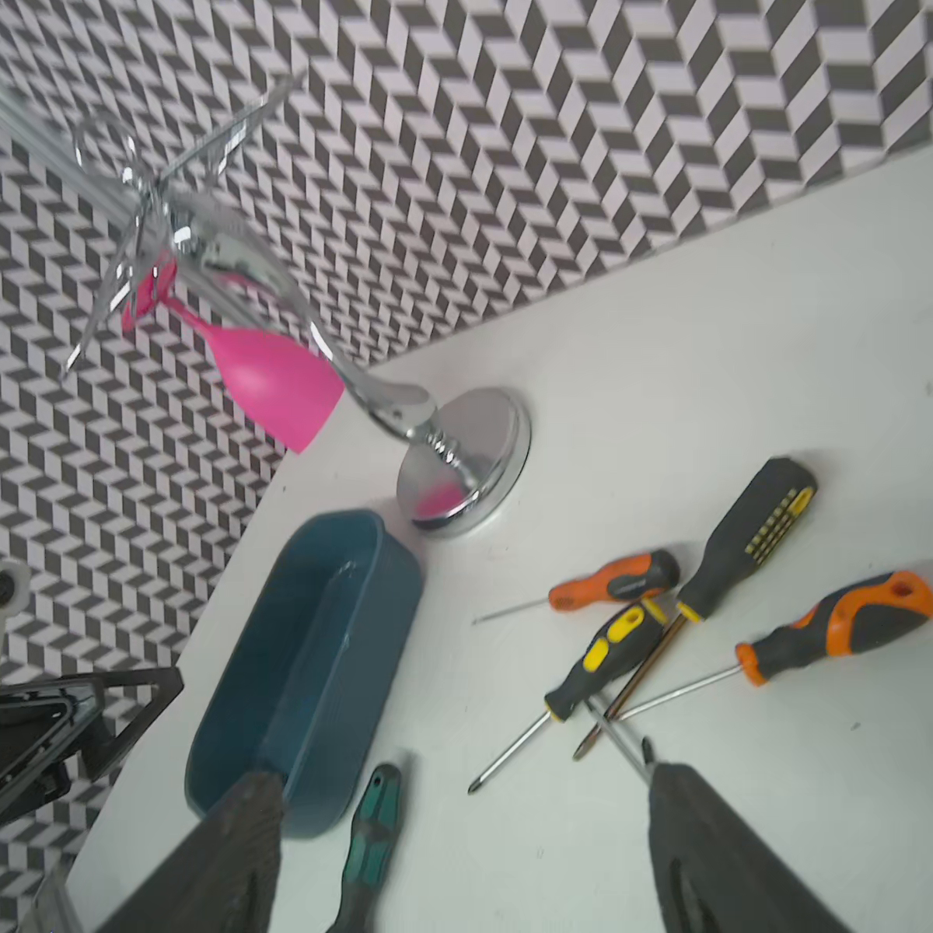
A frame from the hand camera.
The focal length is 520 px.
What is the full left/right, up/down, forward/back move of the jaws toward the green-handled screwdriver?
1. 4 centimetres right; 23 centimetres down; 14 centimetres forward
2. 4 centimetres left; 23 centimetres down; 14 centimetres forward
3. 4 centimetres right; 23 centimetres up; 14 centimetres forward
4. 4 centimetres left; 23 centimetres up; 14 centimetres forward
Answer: 2
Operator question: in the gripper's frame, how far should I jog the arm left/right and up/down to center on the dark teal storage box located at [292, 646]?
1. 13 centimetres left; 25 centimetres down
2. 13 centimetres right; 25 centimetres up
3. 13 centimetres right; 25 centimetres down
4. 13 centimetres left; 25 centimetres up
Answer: 1
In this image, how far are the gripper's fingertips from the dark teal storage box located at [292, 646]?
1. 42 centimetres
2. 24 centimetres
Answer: 1
